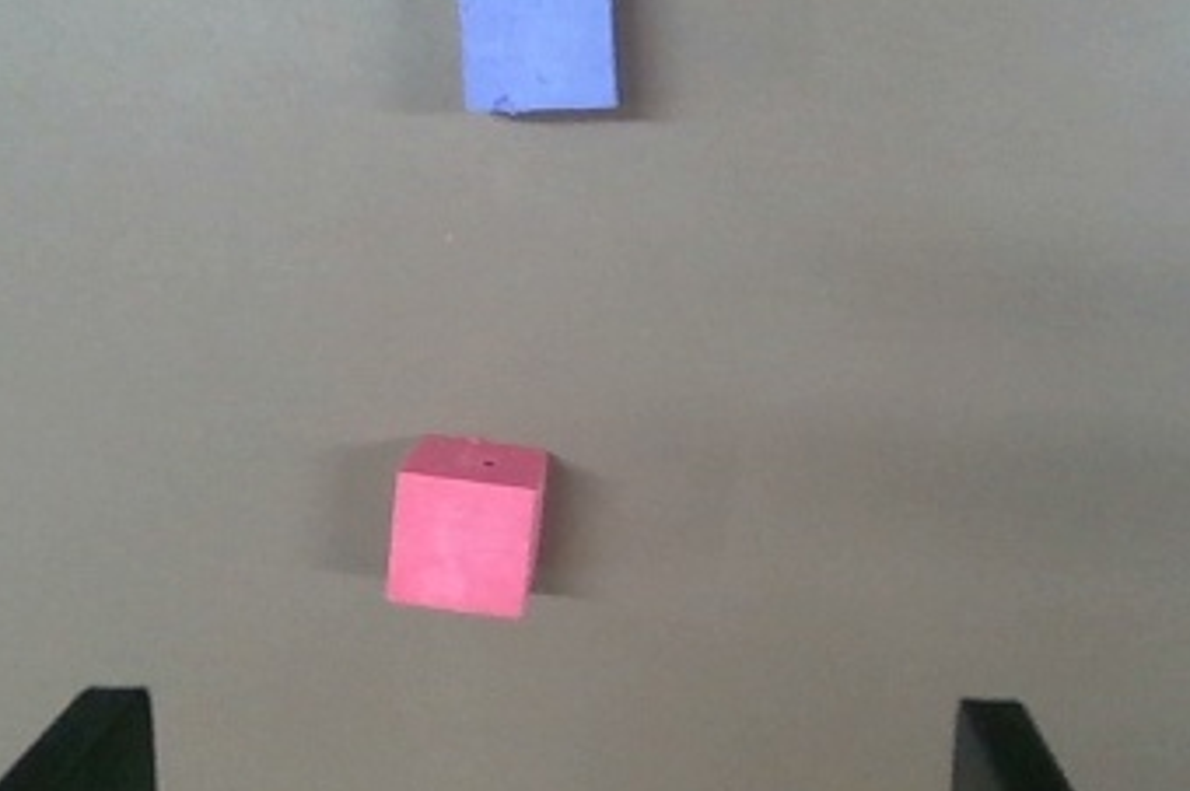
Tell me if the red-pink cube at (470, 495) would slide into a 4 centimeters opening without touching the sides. no
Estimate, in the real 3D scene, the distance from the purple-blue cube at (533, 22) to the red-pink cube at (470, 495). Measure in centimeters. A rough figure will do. Measured in 3D, the distance from the purple-blue cube at (533, 22) to the red-pink cube at (470, 495) is 20 centimeters.
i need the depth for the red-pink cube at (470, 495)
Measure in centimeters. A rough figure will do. Seen from the camera, the red-pink cube at (470, 495) lies at a depth of 58 centimeters.
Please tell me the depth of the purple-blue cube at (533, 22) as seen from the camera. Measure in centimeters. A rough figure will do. The purple-blue cube at (533, 22) appears at a camera distance of 55 centimeters.
